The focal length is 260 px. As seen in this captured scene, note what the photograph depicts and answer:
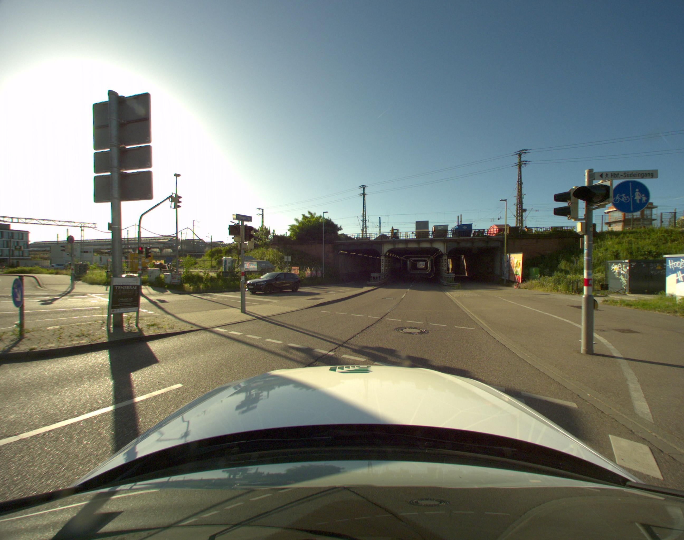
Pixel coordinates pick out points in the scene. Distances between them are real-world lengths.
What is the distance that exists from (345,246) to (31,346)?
104 ft

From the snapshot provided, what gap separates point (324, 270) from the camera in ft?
105

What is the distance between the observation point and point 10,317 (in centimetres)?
803

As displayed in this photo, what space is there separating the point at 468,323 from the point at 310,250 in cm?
3026

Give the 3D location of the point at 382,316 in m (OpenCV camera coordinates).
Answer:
(1.21, 1.62, 8.73)

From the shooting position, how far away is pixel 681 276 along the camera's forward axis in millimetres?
9066

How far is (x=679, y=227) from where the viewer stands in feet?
83.1

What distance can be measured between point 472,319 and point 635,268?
40.6 ft

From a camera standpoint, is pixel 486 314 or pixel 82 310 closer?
pixel 486 314

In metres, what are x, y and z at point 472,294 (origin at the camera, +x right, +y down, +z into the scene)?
(7.93, 1.66, 16.17)

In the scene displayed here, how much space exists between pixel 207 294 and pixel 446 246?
86.9 ft

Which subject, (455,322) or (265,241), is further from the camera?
(265,241)

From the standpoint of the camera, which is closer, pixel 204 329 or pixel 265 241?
pixel 204 329

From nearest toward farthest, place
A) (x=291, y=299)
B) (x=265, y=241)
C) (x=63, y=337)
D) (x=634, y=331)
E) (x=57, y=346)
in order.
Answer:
(x=57, y=346) < (x=63, y=337) < (x=634, y=331) < (x=291, y=299) < (x=265, y=241)

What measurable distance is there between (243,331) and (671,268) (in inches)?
700

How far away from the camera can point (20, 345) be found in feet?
15.9

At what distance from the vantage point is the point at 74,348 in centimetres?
484

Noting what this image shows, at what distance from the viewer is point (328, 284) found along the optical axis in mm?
31147

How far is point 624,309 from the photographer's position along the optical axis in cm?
908

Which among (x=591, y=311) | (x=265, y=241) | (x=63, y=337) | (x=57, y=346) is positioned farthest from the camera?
(x=265, y=241)

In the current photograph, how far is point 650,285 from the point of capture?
13.4 meters

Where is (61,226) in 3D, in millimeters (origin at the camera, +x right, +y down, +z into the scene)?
(-27941, -4036, 25023)

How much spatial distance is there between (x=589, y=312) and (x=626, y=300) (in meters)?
4.64
